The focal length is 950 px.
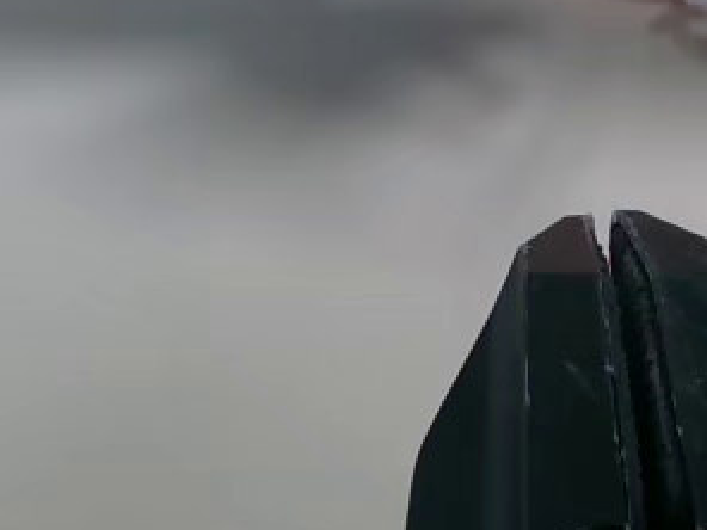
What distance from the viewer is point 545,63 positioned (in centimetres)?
31.2

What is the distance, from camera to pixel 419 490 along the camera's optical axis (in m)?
0.065

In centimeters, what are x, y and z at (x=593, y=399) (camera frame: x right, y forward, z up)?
(1.7, 6.5, -0.9)

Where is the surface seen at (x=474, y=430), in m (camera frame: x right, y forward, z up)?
(0.009, 0.067, -0.011)

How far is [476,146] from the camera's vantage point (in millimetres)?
279

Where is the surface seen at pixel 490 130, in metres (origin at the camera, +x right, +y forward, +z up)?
(0.042, 0.285, 0.041)

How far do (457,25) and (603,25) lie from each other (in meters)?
0.054

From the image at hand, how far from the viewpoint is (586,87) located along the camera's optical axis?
0.303m

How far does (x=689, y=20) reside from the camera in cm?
33.3

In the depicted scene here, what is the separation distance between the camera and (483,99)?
29.6 centimetres

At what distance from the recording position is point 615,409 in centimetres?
6.4

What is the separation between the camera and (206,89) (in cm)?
29.8

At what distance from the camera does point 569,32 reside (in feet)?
1.073
